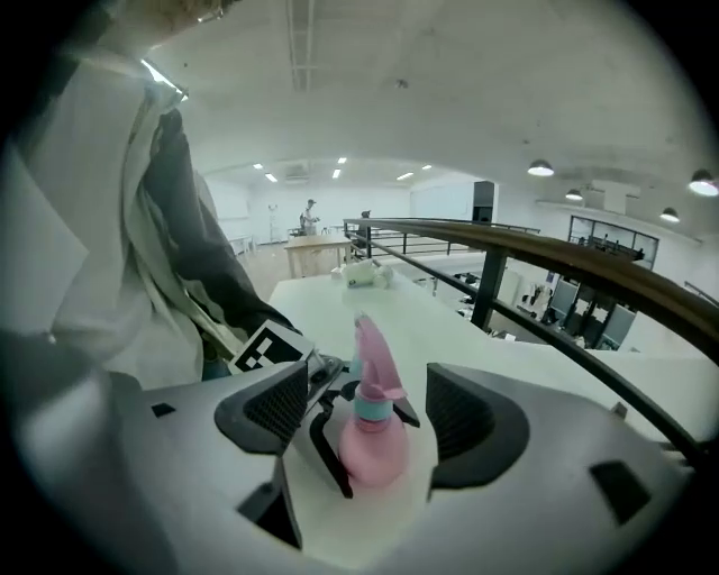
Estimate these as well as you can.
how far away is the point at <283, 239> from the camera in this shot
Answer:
Roughly 5662 millimetres from the viewpoint.
